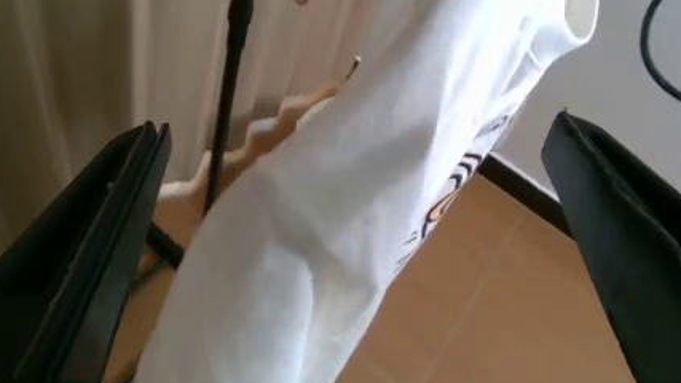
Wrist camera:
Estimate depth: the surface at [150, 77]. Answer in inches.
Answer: 42.4
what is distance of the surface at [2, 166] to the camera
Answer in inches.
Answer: 33.2
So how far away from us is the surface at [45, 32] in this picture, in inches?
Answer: 30.0
